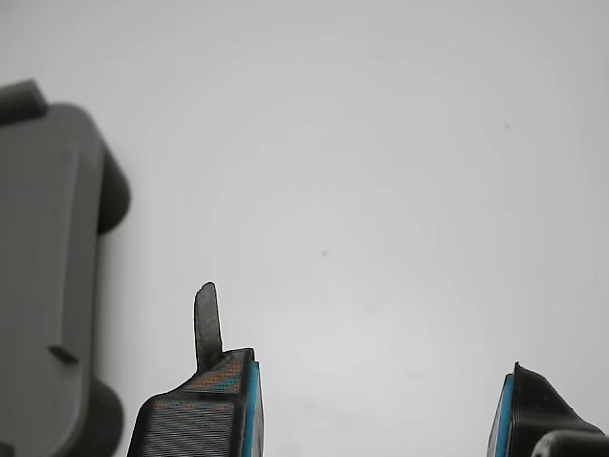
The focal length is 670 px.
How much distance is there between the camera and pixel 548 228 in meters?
0.308

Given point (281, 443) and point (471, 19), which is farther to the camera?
point (471, 19)

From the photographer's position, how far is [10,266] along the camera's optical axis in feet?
0.857

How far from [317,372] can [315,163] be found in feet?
0.355

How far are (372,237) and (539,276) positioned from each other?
0.274ft

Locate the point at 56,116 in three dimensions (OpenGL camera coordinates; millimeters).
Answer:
(-122, 56, -298)

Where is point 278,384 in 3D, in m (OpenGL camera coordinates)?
(-0.011, -0.069, -0.285)

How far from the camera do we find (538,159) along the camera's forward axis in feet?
1.069

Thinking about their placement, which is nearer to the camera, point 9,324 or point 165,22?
point 9,324

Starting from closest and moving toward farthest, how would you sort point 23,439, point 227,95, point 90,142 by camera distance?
1. point 23,439
2. point 90,142
3. point 227,95

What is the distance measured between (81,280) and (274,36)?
19.9cm

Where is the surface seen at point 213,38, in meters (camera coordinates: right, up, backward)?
(-0.055, 0.116, -0.382)

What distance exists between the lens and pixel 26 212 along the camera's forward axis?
10.71 inches

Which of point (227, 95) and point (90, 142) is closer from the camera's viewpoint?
point (90, 142)

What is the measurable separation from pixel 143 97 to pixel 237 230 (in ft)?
0.355

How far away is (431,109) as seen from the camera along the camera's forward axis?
1.131 feet

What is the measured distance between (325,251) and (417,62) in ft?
0.421

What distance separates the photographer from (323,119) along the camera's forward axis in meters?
0.347

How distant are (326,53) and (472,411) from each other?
0.705ft

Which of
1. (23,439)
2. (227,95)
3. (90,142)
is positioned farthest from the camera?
(227,95)

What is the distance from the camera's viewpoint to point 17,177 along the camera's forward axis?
28.2cm

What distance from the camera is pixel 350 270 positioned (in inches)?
12.09

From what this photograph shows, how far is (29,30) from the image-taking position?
409 mm
